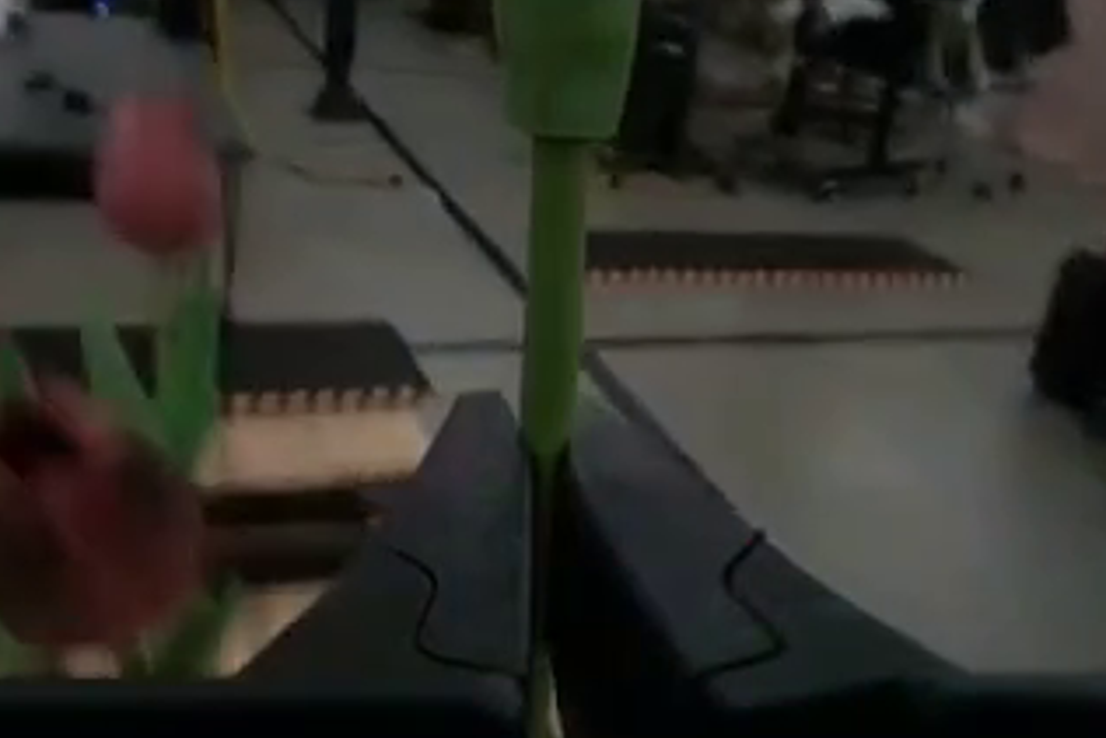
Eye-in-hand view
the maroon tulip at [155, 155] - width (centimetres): 3.3
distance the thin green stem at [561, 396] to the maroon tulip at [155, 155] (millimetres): 225
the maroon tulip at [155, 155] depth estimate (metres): 0.300
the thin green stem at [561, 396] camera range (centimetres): 9.5
